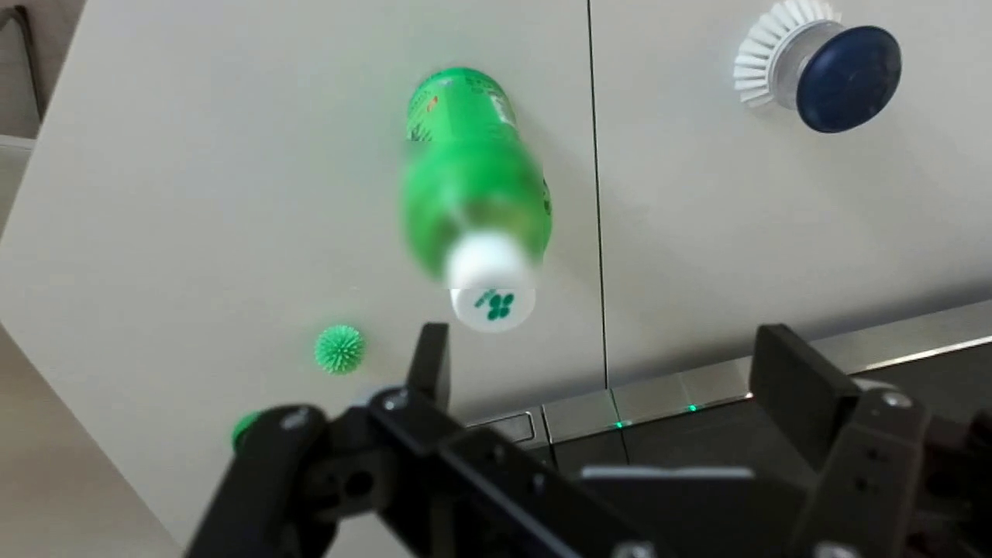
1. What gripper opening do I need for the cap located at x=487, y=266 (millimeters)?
30 millimeters
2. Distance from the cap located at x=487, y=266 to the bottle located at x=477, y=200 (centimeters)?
3.4 centimeters
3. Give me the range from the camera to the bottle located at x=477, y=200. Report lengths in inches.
8.4 inches
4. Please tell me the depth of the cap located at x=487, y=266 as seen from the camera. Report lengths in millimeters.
192 millimeters
